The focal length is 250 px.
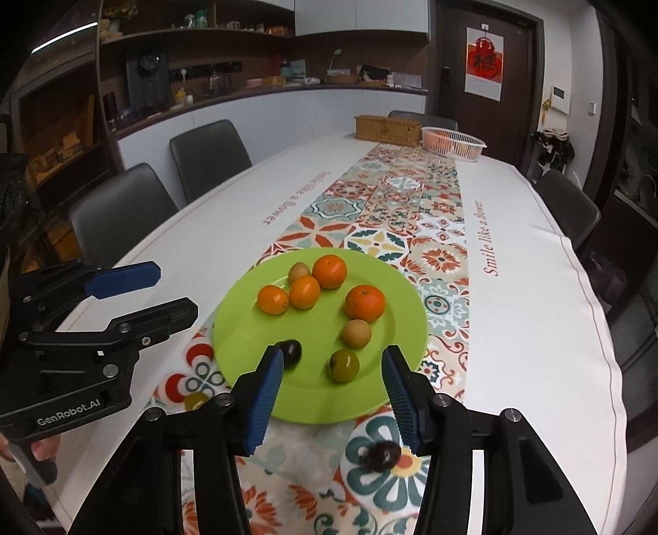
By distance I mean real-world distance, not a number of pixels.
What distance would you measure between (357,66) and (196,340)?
2.313m

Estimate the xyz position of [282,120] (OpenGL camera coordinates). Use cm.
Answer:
(-33.7, 108.5, -141.4)

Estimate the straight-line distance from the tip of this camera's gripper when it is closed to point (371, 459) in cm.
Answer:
10.6

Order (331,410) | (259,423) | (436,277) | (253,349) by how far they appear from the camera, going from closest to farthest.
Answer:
(259,423)
(331,410)
(253,349)
(436,277)

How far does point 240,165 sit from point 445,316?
1.159 meters

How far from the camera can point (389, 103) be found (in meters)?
1.501

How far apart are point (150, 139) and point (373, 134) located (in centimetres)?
91.2

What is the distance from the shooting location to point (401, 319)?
0.837 ft

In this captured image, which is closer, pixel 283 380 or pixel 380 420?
pixel 380 420

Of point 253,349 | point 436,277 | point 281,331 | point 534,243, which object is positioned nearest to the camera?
point 253,349

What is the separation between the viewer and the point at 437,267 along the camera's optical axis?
33.7 centimetres

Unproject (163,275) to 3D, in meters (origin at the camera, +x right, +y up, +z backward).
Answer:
(-0.274, 0.013, -0.343)

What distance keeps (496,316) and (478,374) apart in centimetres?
9.2

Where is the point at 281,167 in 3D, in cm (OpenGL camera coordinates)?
(-14.7, 33.5, -66.8)

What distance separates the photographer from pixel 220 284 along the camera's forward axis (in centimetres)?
32.2

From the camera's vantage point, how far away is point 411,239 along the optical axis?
1.270 ft

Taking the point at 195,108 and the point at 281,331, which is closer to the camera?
the point at 281,331

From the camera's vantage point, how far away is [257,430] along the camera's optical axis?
0.072 meters

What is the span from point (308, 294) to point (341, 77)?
2069 millimetres

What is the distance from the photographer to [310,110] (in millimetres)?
1671

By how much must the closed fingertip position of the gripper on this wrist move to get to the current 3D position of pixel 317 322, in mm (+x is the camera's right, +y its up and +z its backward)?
(-17, -5, -140)

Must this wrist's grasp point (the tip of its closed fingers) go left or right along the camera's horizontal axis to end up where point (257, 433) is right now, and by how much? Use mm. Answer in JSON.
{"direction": "left", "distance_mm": 26}

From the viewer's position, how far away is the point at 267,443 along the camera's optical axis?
0.594 feet

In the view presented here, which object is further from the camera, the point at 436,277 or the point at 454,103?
the point at 454,103

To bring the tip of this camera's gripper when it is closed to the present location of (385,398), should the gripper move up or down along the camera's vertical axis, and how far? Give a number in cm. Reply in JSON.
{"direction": "down", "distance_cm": 5.8}

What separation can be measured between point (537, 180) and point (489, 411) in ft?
7.231

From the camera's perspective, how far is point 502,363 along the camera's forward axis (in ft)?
0.734
